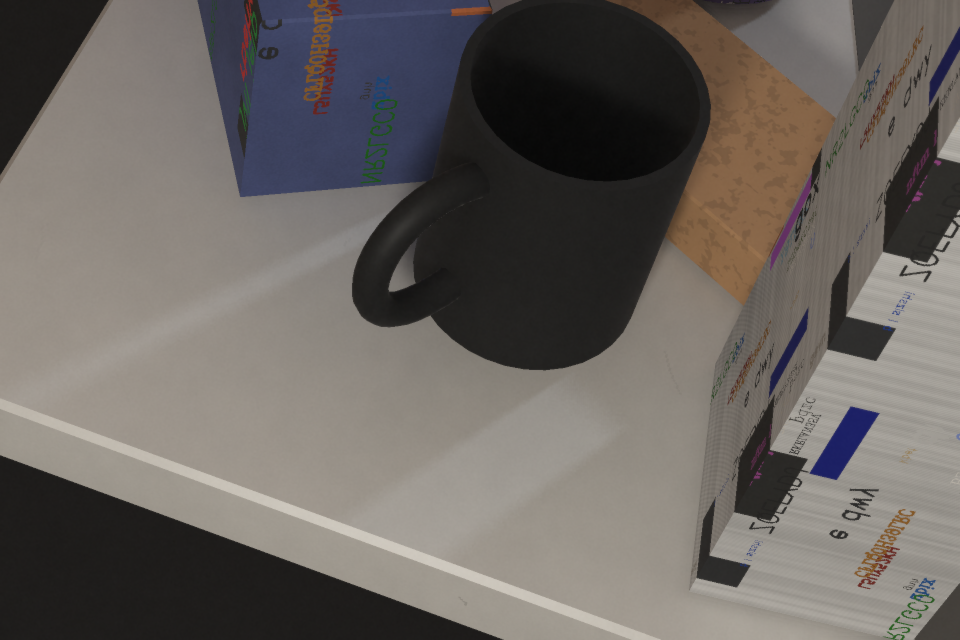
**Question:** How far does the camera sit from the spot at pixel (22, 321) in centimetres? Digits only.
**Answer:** 54.4

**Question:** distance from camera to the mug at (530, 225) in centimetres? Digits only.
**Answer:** 51.1

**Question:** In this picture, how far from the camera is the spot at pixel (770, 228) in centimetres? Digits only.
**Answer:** 57.8

